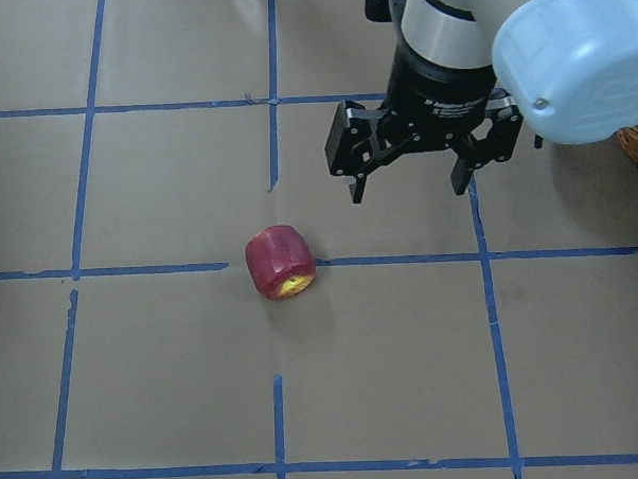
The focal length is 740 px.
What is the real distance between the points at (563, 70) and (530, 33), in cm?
2.6
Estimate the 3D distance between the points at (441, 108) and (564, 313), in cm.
41.9
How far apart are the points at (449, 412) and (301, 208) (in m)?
0.299
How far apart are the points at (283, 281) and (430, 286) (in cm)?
17.8
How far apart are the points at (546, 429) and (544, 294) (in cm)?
15.9
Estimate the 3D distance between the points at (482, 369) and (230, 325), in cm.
28.7
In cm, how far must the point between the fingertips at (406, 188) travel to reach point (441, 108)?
14.2
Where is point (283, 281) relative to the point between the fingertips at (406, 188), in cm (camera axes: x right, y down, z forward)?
-10.3, 8.4, 16.9
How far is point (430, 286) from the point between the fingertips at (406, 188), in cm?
23.8
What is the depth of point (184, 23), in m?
1.044
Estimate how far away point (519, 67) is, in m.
0.353
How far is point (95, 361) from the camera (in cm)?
84.3
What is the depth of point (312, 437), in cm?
79.8
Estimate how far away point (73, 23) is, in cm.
105.4
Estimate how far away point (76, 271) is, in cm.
89.7
